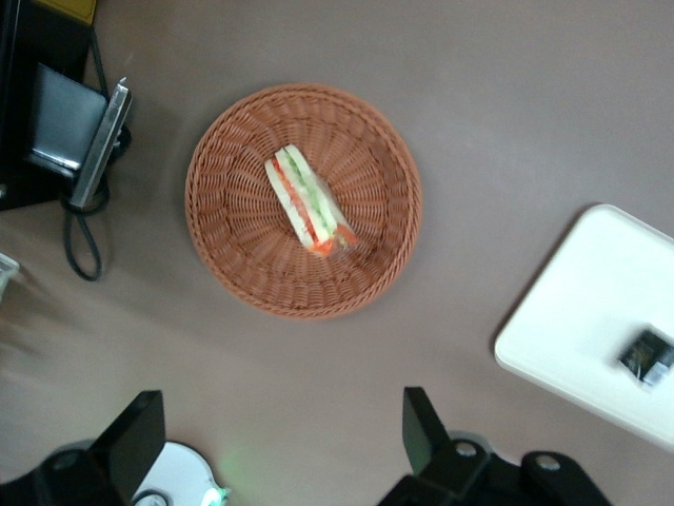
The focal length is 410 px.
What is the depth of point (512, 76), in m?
0.51
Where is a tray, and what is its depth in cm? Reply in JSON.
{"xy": [585, 316], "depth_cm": 59.1}
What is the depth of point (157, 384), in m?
0.65
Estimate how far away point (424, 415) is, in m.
0.13
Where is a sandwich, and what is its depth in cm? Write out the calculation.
Pixel: (308, 200)
Edges: (288, 214), (324, 191)
Size in pixels = sqrt((324 - 288)^2 + (214 - 191)^2) = 43 px
Real size: about 5.1 cm
Distance from the camera = focal length * real size / size in pixels = 410 * 5.1 / 43 = 48.6 cm
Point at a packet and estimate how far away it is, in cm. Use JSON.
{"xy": [647, 356], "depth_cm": 57.4}
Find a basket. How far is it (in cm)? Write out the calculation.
Pixel: (237, 253)
Edges: (185, 201), (420, 201)
Size in pixels = 420 - 185 = 235 px
Real size: about 29.2 cm
Distance from the camera = focal length * real size / size in pixels = 410 * 29.2 / 235 = 50.9 cm
